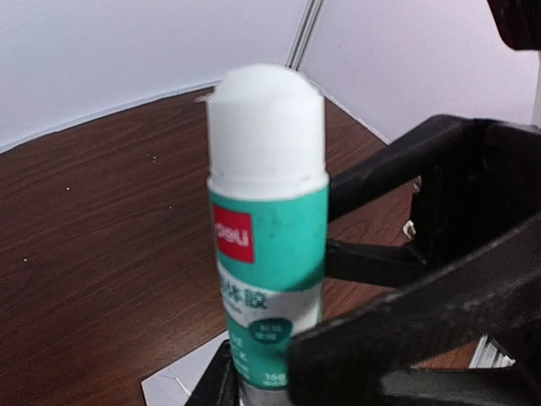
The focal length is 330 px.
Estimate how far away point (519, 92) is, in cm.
49.8
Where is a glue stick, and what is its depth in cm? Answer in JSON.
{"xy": [268, 179], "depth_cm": 5.0}
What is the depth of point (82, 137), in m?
0.471
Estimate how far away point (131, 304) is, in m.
0.325
